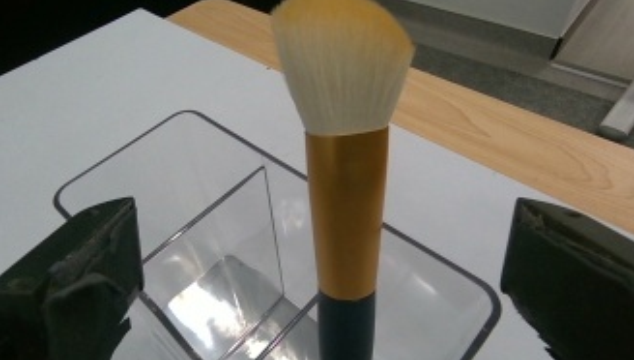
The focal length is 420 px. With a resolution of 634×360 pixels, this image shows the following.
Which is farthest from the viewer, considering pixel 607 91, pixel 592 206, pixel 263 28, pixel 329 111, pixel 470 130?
pixel 607 91

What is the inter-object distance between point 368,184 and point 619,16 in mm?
2116

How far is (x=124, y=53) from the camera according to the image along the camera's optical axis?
1.272 ft

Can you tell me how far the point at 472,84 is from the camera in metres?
1.482

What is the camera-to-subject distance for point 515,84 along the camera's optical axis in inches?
58.18

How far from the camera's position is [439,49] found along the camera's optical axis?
1.627 metres

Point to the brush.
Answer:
[345, 190]

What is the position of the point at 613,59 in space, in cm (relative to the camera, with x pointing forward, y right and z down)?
(156.5, 102.6, -41.7)

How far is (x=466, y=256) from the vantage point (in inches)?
9.15

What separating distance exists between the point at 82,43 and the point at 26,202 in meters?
0.208

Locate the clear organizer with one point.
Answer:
(211,304)

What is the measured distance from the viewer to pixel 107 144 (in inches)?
11.91

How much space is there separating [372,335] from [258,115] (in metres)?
0.231

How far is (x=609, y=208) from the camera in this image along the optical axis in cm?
27.9

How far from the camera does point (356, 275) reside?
0.111 m

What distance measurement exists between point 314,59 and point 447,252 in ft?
0.568

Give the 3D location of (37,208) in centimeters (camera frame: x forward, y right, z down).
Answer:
(26.1, -18.4, 1.8)

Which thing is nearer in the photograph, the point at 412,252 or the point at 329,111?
the point at 329,111

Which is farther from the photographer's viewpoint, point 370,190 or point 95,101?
point 95,101
